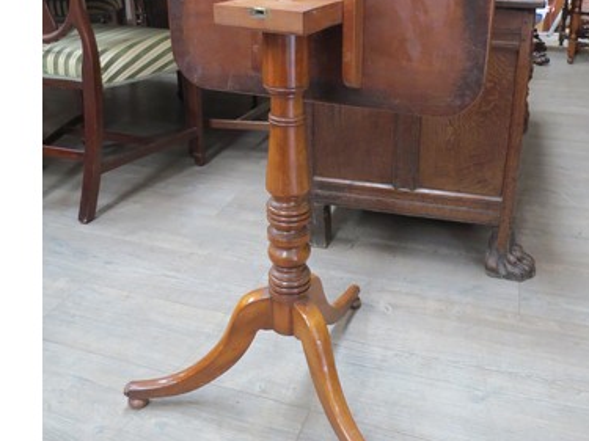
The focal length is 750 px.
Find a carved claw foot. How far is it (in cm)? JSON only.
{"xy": [509, 261], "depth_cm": 169.3}
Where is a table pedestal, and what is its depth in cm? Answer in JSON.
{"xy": [289, 278], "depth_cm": 127.6}
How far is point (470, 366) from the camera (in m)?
1.448
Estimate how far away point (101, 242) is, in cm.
184.5
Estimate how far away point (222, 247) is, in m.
1.826
